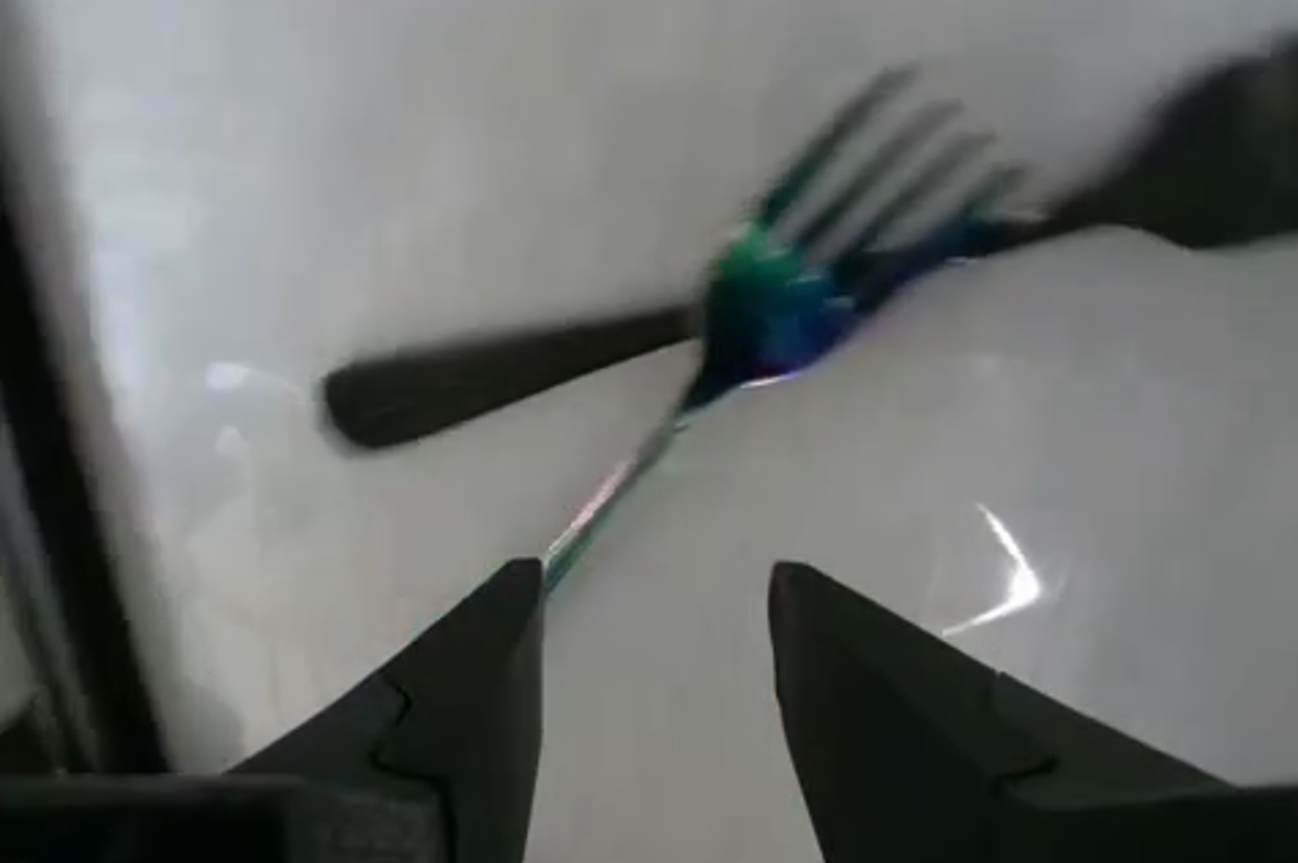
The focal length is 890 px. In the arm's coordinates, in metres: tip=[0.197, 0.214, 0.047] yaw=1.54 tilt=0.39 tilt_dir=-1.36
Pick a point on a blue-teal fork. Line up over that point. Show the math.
Blue-teal fork: at (750, 326)
Where the gripper would land: (745, 439)
Gap right in the image ~ -0.001 m
Gap up in the image ~ 0.020 m
Image right, in the arm's axes = (cos(yaw), sin(yaw)) = (cos(1.54), sin(1.54)) = (0.031, 1.000)
Image up, in the arm's axes = (-sin(yaw), cos(yaw)) = (-1.000, 0.031)
Move = gap right * image right + gap up * image up = -0.001 * (0.031, 1.000) + 0.020 * (-1.000, 0.031) = (-0.020, 0.000) m
Goal = tip + move = (0.197, 0.214) + (-0.020, 0.000) = (0.177, 0.214) m
Length of the move = sqrt((-0.020)**2 + 0.000**2) = 0.02000 m
Lined up before moving (within 0.02 m)? 0.02000 >= 0.02, so no
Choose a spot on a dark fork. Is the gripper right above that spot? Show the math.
Dark fork: at (845, 271)
Where the gripper would land: (745, 439)
Gap right in the image ~ 0.013 m
Gap up in the image ~ 0.030 m
Image right, in the arm's axes = (cos(yaw), sin(yaw)) = (cos(1.54), sin(1.54)) = (0.031, 1.000)
Image up, in the arm's axes = (-sin(yaw), cos(yaw)) = (-1.000, 0.031)
Move = gap right * image right + gap up * image up = 0.013 * (0.031, 1.000) + 0.030 * (-1.000, 0.031) = (-0.030, 0.014) m
Goal = tip + move = (0.197, 0.214) + (-0.030, 0.014) = (0.167, 0.228) m
Length of the move = sqrt((-0.030)**2 + 0.014**2) = 0.033 m
Lined up (within 0.02 m)? 0.033 >= 0.02, so no
